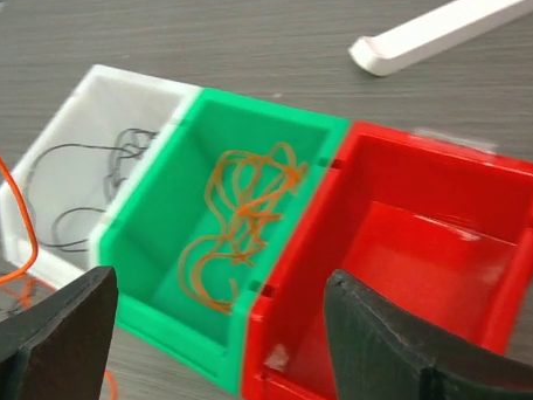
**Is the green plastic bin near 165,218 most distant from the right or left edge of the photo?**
right

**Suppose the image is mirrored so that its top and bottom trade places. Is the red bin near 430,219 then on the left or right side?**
right

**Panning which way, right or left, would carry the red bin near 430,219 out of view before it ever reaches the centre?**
left

